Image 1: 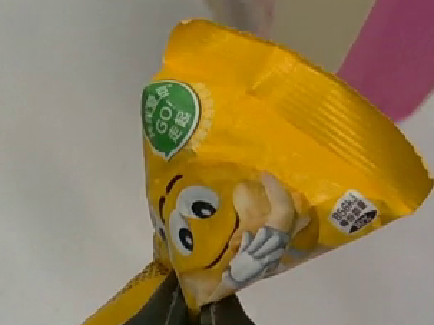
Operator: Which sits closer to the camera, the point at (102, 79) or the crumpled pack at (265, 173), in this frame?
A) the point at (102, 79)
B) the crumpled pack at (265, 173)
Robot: B)
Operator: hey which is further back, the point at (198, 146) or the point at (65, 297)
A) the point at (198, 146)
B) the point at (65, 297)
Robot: B)
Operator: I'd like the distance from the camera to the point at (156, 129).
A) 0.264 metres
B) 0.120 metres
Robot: B)
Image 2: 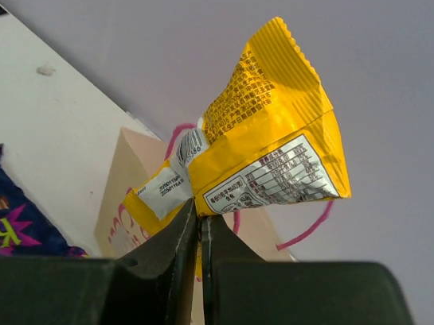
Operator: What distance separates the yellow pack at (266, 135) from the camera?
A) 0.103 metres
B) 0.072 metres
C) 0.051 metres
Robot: A)
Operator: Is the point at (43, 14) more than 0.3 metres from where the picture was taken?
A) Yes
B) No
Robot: A)
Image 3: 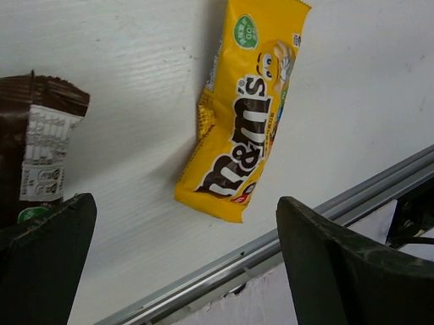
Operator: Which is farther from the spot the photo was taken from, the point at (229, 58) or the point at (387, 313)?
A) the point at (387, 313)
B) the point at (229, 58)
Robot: B)
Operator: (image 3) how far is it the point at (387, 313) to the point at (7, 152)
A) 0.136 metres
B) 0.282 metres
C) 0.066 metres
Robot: A)
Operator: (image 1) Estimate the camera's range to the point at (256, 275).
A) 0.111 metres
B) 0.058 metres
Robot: A)
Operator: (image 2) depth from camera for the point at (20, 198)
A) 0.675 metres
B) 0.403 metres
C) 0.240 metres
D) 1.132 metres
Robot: B)
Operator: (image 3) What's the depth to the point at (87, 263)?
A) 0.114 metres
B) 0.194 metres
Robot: B)
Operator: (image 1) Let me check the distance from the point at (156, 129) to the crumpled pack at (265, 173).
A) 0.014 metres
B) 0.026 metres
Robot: B)
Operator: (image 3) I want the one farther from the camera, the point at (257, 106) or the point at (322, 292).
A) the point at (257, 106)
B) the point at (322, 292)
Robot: A)
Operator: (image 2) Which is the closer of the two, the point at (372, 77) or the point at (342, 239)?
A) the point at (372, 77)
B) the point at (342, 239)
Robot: A)
